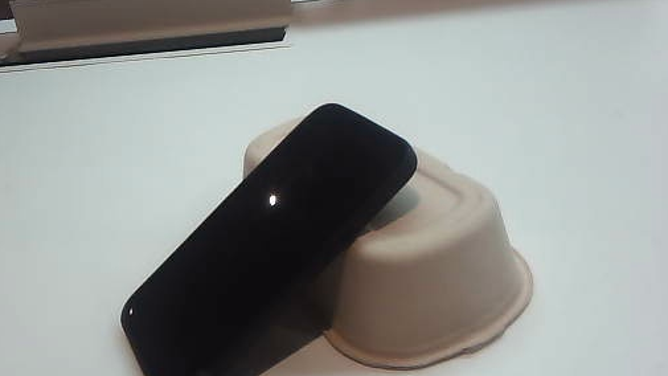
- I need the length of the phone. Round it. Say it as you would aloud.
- Seventeen centimetres.
